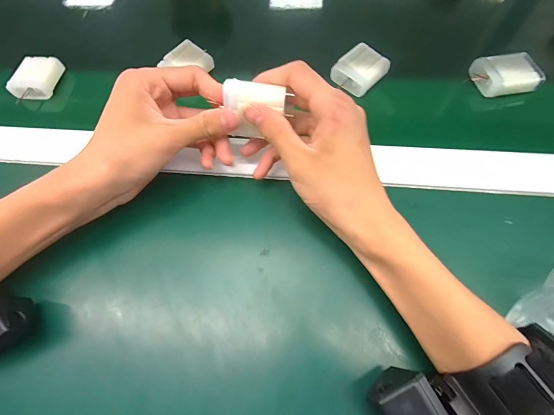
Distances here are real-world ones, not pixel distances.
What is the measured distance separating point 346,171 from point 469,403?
146mm

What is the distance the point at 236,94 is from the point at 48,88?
0.249 meters

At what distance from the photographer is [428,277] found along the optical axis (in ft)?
0.564

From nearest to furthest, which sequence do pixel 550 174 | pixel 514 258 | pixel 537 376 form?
pixel 537 376 → pixel 514 258 → pixel 550 174

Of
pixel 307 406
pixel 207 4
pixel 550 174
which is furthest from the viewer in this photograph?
pixel 207 4

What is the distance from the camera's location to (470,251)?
22.8 cm

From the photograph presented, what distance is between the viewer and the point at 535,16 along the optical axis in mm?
926

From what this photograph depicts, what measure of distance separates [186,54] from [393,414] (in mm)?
361

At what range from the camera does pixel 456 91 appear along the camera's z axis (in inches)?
12.64

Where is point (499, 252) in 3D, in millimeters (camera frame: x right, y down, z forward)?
(171, 35, 225)

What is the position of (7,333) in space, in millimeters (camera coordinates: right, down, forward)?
(-178, 83, 193)

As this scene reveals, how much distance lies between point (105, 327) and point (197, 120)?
0.175 m

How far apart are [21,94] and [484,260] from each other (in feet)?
1.571

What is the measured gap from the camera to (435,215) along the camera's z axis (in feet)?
0.795

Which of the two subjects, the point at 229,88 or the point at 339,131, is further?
the point at 229,88

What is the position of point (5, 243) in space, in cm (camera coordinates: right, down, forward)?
(-18.7, 2.5, 20.1)

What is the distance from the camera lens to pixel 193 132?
0.722ft

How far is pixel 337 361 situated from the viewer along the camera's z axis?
20.7 cm

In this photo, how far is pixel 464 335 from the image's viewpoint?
159mm

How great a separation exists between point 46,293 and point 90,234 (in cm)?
5.3

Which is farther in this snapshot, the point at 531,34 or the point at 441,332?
the point at 531,34

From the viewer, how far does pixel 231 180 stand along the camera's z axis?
0.272 m

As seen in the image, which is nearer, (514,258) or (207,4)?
(514,258)
